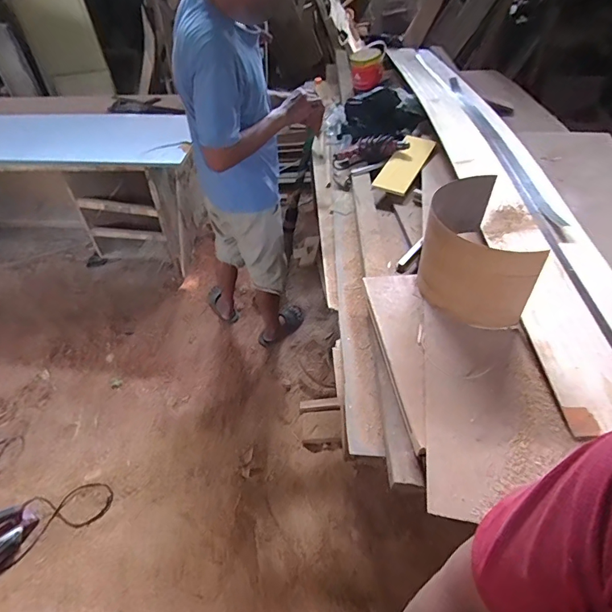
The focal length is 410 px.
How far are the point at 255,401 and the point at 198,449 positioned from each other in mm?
307

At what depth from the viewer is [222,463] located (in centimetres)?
171.5

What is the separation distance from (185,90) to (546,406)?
1215 mm

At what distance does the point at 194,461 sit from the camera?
1706 millimetres

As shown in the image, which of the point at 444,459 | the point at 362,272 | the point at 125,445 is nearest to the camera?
the point at 444,459

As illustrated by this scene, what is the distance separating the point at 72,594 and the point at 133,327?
45.13 inches

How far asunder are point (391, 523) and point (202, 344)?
115.8 centimetres

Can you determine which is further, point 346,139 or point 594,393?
point 346,139

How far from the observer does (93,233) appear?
2169mm

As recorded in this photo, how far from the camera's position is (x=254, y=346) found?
1.991m

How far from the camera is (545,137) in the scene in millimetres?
1520

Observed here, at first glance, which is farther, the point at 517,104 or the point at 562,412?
the point at 517,104

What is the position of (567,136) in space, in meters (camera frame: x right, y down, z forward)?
(0.975, -0.634, 1.524)

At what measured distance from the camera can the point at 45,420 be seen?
71.49 inches

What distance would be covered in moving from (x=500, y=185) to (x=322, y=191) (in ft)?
1.989

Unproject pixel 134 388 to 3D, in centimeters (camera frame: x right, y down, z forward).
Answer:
(-79.2, 37.9, 191.5)

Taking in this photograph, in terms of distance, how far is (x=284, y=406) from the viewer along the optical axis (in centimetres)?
183.1

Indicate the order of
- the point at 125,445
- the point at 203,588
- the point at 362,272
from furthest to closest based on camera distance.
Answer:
the point at 125,445 > the point at 203,588 > the point at 362,272

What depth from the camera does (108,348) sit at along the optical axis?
80.96 inches

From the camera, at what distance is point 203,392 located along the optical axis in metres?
1.882

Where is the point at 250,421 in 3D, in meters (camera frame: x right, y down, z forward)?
(-0.243, 0.502, 1.820)

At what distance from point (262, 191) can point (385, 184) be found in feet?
1.423

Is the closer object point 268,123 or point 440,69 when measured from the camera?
point 268,123
